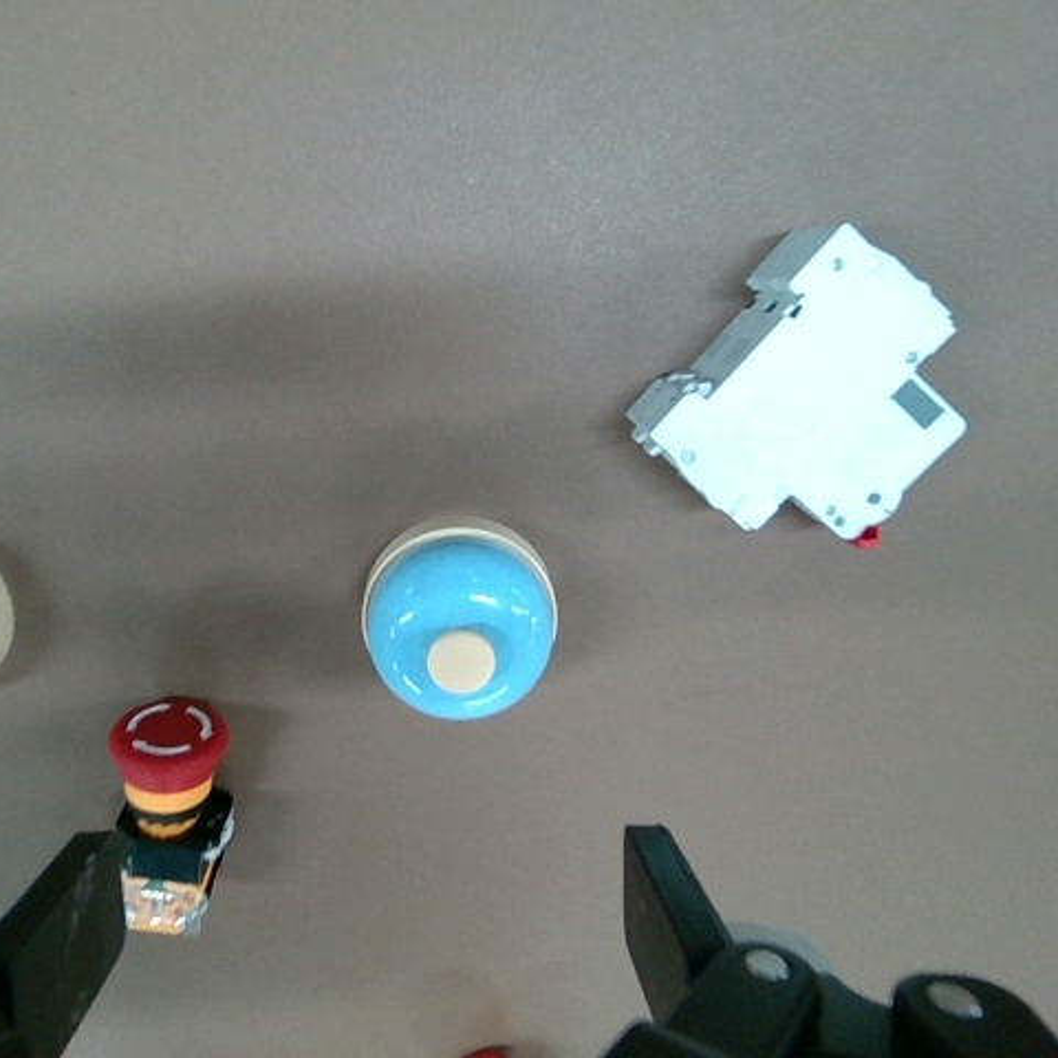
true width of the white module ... 7.8 centimetres
